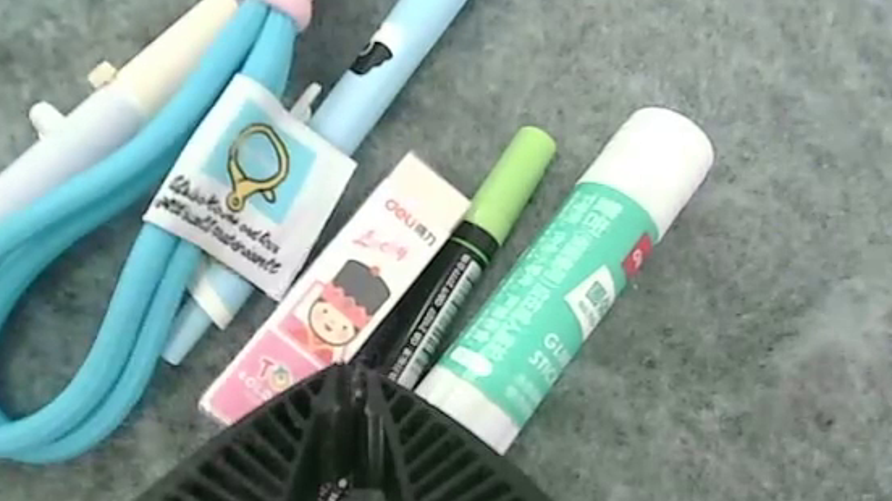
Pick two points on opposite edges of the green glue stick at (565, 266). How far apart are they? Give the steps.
Physical size ≈ 1.8 cm
Edges: (533, 243), (614, 302)
Apparent size = √((614 - 533)² + (302 - 243)²) = 100 px
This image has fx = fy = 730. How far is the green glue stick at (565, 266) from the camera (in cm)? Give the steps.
Depth = focal length × physical size / apparent size = 730 × 1.8 / 100 = 13.1 cm
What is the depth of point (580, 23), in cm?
16.1
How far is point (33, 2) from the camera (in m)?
0.142
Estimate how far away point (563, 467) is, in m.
0.144
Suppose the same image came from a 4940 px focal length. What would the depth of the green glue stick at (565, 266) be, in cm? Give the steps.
Depth = focal length × physical size / apparent size = 4940 × 1.8 / 100 = 88.9 cm
